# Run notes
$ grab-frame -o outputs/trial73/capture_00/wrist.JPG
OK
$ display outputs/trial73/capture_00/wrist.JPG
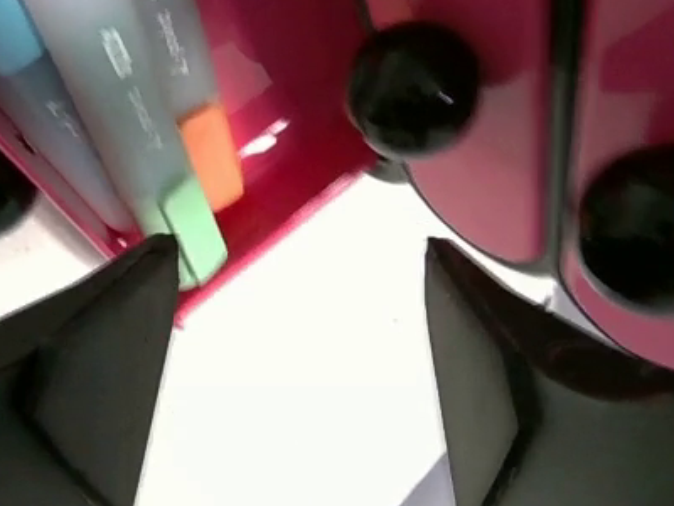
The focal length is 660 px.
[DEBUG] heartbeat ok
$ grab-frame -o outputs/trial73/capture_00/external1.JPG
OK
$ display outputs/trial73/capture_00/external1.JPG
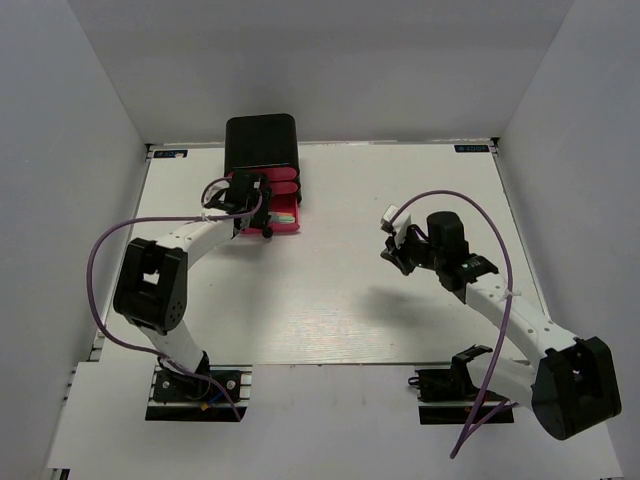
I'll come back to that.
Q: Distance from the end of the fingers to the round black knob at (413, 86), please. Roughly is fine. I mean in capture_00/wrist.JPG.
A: 44 millimetres
